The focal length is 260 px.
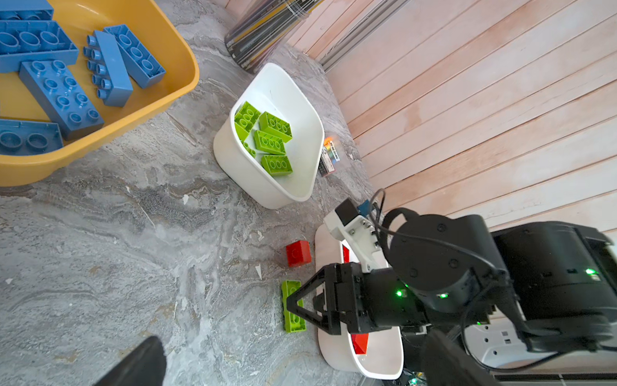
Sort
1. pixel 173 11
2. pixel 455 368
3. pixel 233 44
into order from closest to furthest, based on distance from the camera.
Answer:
pixel 455 368
pixel 173 11
pixel 233 44

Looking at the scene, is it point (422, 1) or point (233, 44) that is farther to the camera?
point (422, 1)

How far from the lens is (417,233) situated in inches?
8.47

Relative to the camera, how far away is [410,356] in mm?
542

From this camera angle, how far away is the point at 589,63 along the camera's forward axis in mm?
625

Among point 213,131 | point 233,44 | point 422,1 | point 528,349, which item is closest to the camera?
point 528,349

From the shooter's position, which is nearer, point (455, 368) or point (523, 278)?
point (455, 368)

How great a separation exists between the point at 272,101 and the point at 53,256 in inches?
16.49

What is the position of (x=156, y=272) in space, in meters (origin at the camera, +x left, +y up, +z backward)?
(0.155, -0.075, -0.256)

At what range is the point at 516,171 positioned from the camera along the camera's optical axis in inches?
27.69

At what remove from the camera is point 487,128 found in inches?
28.57

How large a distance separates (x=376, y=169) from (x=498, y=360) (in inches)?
22.07

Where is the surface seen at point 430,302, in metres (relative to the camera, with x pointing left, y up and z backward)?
(-0.090, -0.076, -0.201)

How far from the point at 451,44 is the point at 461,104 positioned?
0.156 m

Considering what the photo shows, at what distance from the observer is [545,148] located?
2.204 feet

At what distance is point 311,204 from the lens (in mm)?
521

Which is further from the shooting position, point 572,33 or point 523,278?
point 572,33

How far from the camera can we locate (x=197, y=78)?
0.306m

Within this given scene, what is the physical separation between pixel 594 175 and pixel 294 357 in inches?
29.93

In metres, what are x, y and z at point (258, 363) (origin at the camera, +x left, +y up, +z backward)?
(0.060, -0.188, -0.306)

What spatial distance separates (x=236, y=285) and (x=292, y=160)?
0.254 meters

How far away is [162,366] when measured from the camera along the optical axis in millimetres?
88
